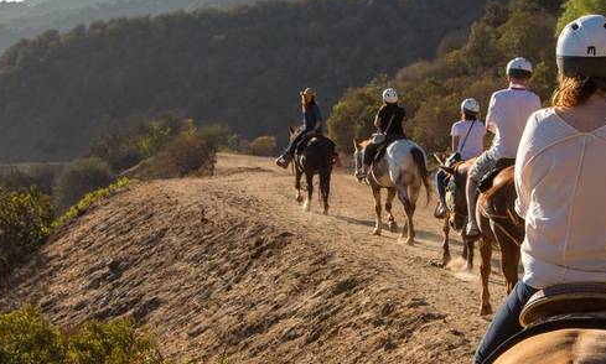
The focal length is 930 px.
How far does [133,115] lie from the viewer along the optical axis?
80978 mm

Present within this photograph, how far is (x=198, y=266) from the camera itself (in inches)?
679

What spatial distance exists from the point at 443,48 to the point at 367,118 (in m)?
31.0

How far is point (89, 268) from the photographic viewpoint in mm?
21205

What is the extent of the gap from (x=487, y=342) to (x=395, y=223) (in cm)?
1494

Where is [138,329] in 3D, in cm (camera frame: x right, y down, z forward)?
(-279, 252, 1583)

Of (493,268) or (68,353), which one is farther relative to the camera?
(493,268)

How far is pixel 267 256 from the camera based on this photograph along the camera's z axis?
15499 millimetres

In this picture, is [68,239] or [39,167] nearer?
[68,239]

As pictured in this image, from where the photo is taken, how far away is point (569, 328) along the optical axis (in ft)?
11.3

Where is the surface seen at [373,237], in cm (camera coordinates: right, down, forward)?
(129, 101, 1683)

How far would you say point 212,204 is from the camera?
2097 centimetres

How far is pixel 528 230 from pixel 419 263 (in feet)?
32.7

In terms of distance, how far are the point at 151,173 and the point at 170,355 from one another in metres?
20.7

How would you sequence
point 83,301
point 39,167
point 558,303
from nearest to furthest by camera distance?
point 558,303 → point 83,301 → point 39,167

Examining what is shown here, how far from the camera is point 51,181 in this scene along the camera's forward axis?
54117 millimetres

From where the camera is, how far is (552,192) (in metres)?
3.65

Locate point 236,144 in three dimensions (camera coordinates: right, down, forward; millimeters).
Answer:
(-3531, -1987, 49915)

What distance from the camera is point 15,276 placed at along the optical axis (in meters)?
23.8

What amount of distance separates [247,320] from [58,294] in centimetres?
836

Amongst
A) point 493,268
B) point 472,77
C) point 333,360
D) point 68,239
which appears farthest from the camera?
point 472,77

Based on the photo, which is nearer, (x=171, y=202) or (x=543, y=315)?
(x=543, y=315)

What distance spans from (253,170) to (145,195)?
7.33 m
